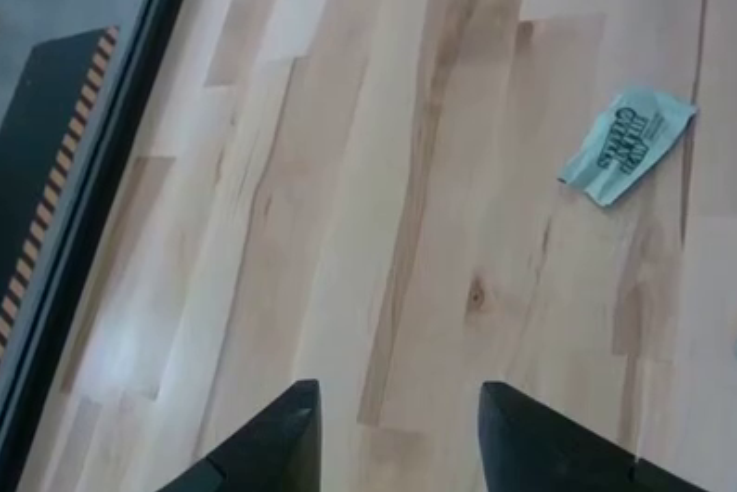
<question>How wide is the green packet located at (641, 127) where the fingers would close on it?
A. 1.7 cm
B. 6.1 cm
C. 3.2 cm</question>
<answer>C</answer>
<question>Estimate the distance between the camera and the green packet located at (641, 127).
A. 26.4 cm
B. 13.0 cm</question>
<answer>A</answer>
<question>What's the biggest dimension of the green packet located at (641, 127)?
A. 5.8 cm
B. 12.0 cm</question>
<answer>A</answer>
